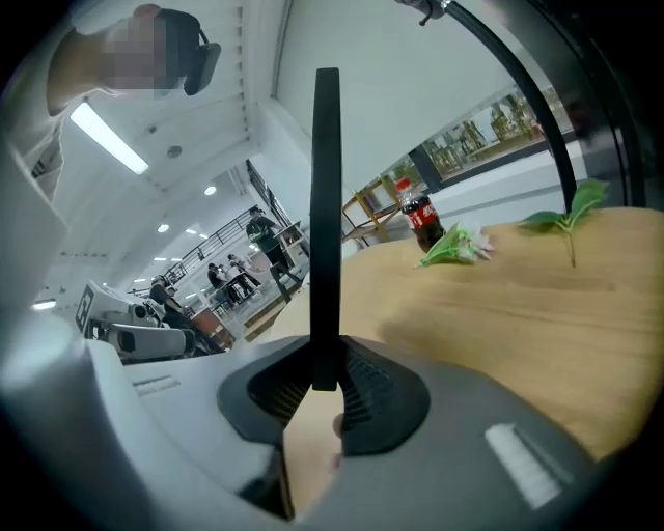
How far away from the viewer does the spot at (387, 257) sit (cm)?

The spot at (387, 257) sits about 41.4 cm away.

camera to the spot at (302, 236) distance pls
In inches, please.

I'd estimate 109.4 in.

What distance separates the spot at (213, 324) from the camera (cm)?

Estimated at 206.6 cm.

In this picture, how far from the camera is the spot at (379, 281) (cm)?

Looks like 33.1 cm.

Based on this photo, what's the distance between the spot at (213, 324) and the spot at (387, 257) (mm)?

Best guess: 2804 mm.

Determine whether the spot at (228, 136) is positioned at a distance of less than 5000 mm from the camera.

Yes

